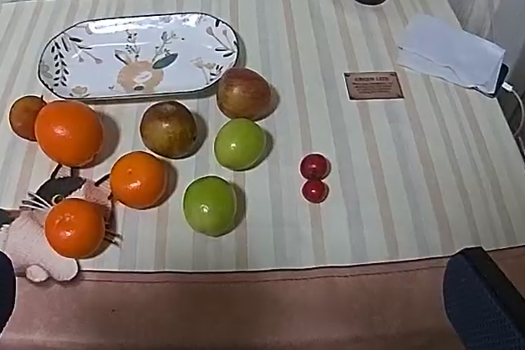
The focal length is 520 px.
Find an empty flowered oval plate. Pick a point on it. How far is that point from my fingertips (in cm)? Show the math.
Where the fingertips would meet: at (233, 245), depth ≈ 12.9 cm
Empty flowered oval plate: at (66, 63), depth ≈ 69.7 cm
Forward = object depth - fingertip depth = 69.7 - 12.9 = 56.8 cm
Right of the fingertips ≈ -22.8 cm
Down from the fingertips ≈ -9.3 cm
Straight-line distance = √(forward² + right² + down²) = √(56.8² + (-22.8)² + (-9.3)²) = 61.9 cm
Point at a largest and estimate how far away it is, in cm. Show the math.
Location: (68, 131)
Opposite edges: (69, 101), (69, 166)
Apparent size = 166 - 101 = 65 px
True size ≈ 7.4 cm
Distance = focal length × true size / apparent size = 520 × 7.4 / 65 = 59.2 cm
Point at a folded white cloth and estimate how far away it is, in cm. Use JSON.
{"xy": [451, 50], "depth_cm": 67.1}
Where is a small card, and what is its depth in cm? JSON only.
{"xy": [375, 85], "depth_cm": 66.1}
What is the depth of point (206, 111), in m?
0.642
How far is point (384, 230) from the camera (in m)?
0.523
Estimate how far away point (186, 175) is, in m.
0.580
